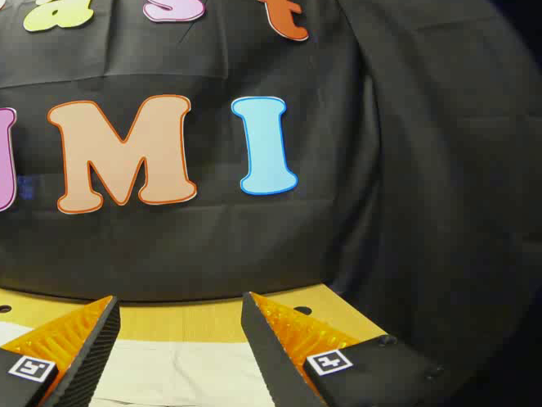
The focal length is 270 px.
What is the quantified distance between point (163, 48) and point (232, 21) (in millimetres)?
263

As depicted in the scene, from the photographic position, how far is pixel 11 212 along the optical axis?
16.44 inches

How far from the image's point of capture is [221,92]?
0.639m

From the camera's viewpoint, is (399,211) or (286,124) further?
(399,211)

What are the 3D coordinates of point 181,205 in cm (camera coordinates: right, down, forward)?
(-21.9, 0.8, 61.6)

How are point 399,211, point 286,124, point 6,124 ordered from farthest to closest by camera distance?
point 399,211, point 286,124, point 6,124

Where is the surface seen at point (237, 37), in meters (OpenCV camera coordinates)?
(-0.053, -0.559, 0.644)

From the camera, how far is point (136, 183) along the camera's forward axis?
559 millimetres

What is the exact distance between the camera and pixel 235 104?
653mm

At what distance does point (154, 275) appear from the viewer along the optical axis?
0.618m

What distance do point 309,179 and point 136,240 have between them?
0.506 meters

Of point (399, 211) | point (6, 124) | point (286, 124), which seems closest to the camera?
point (6, 124)

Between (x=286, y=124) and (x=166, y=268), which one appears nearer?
(x=166, y=268)

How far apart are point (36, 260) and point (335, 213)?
0.882m

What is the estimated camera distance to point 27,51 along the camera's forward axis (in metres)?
0.357

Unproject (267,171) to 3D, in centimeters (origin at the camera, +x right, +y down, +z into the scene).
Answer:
(-0.7, -9.5, 69.9)

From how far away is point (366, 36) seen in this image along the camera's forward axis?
80.9 cm

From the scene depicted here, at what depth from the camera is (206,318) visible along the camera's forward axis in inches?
24.24

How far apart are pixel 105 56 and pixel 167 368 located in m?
0.853

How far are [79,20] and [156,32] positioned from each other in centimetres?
24.9

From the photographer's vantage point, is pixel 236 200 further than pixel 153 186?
Yes

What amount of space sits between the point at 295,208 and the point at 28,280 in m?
0.814

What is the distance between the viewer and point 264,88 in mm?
695
